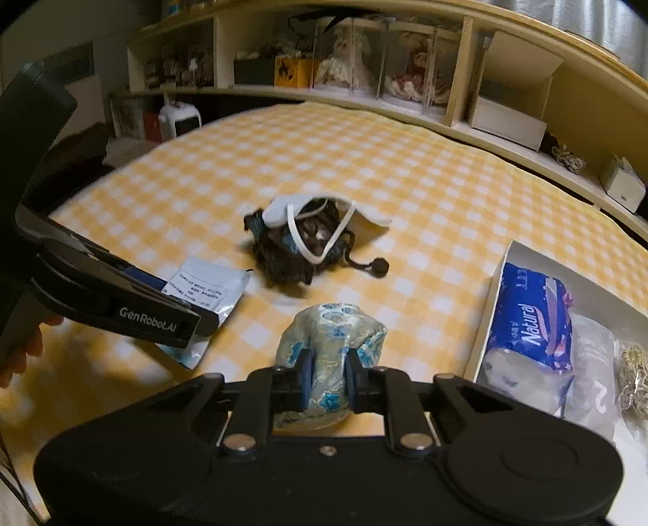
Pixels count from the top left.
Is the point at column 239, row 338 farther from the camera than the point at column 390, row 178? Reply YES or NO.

NO

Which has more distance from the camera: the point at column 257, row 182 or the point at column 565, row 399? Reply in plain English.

Probably the point at column 257, row 182.

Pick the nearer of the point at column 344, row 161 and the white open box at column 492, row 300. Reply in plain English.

That's the white open box at column 492, row 300.

